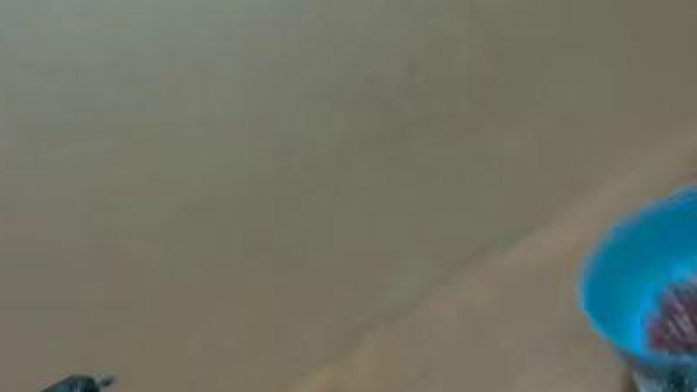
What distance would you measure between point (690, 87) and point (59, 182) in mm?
727

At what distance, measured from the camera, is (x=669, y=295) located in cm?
39.9

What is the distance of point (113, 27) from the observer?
569 millimetres

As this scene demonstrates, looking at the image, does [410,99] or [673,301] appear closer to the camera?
[673,301]

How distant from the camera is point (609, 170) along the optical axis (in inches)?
27.00

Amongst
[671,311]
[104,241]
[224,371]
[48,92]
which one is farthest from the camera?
[224,371]

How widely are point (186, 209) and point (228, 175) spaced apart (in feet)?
0.187

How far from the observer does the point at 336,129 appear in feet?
2.046

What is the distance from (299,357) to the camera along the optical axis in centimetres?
67.7

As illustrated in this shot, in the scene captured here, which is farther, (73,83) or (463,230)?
(463,230)

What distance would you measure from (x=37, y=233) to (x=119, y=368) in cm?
17.0

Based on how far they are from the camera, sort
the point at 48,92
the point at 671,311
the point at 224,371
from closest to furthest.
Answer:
the point at 671,311
the point at 48,92
the point at 224,371

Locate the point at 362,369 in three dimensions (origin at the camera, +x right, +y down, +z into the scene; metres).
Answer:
(0.016, 0.193, 0.634)

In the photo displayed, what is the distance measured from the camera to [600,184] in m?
0.683

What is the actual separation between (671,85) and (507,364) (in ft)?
1.361

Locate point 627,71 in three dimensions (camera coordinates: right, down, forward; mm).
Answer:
(332, -148, 661)

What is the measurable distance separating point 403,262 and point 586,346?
0.246 metres

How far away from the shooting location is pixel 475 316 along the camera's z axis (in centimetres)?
60.1

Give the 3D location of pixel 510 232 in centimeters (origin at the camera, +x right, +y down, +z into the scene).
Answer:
(19.7, 4.4, 68.3)

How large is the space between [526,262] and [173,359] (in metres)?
0.411

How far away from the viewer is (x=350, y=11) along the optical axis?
59.9 centimetres

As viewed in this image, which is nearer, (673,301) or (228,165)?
(673,301)

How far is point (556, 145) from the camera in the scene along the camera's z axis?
66.8 cm
